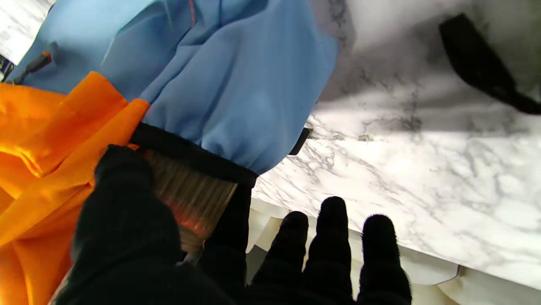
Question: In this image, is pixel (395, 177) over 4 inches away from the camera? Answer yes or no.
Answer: Yes.

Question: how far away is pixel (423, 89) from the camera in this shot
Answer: 14.0 centimeters.

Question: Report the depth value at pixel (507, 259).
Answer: 25.6 centimeters.

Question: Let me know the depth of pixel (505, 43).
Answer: 10.2 centimeters.

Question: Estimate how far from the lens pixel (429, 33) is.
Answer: 11.4 centimeters.

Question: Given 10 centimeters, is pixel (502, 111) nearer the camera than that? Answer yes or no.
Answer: No.

